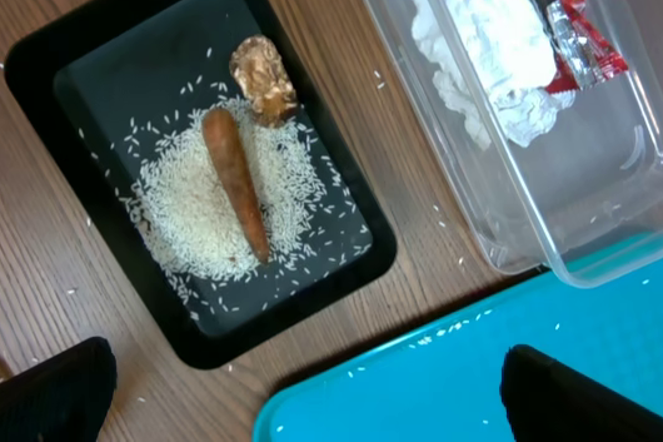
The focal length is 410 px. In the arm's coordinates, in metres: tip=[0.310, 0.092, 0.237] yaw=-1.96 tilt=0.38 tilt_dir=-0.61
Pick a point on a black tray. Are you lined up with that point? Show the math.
Black tray: at (101, 68)
Where the gripper would land: (283, 234)
Error right in the image ≈ -0.142 m
Error up in the image ≈ 0.129 m
Image right, in the arm's axes = (cos(yaw), sin(yaw)) = (cos(-1.96), sin(-1.96)) = (-0.379, -0.925)
Image up, in the arm's axes = (-sin(yaw), cos(yaw)) = (0.925, -0.379)
Move = error right × image right + error up × image up = -0.142 × (-0.379, -0.925) + 0.129 × (0.925, -0.379) = (0.173, 0.082) m
New position = tip + move = (0.310, 0.092) + (0.173, 0.082) = (0.483, 0.174) m
Distance to move = √(0.173² + 0.082²) = 0.191 m
Lined up (within 0.02 m)? 0.191 ≥ 0.02, so no
